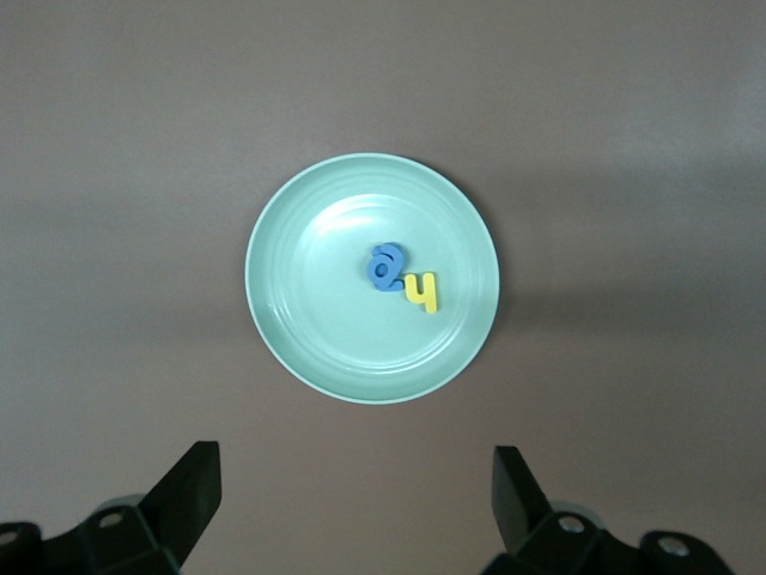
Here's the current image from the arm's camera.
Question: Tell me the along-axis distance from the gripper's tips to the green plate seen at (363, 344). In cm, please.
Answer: ~22.8 cm

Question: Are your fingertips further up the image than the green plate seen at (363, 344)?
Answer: no

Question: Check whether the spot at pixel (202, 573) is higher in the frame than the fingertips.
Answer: no

